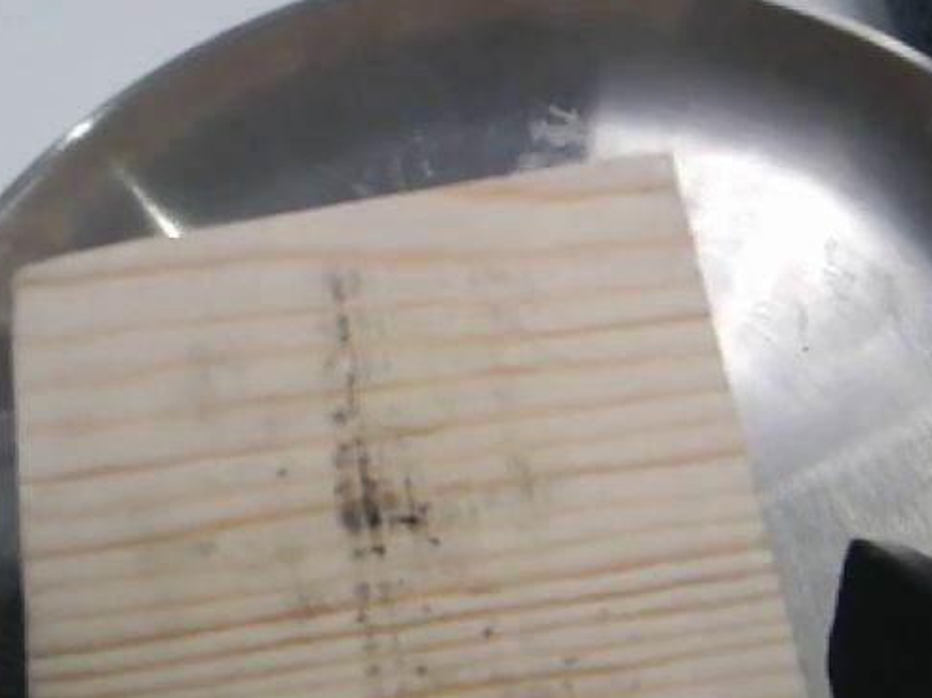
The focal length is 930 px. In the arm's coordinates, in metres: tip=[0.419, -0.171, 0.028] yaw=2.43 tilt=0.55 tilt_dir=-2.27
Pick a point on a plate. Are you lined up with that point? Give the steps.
Plate: pixel (879, 221)
Spot straight below the gripper: (467, 648)
Gap right in the picture ≈ 0.083 m
Gap up in the picture ≈ 0.080 m
Picture right, in the arm's axes = (cos(yaw), sin(yaw)) = (cos(2.43), sin(2.43)) = (-0.757, 0.653)
Picture up, in the arm's axes = (-sin(yaw), cos(yaw)) = (-0.653, -0.757)
Move = gap right · picture right + gap up · picture up = 0.083 · (-0.757, 0.653) + 0.080 · (-0.653, -0.757) = (-0.115, -0.006) m
Target = tip + move = (0.419, -0.171) + (-0.115, -0.006) = (0.304, -0.177) m
Distance to move = √((-0.115)² + (-0.006)²) = 0.115 m
Lined up (within 0.02 m)? 0.115 ≥ 0.02, so no
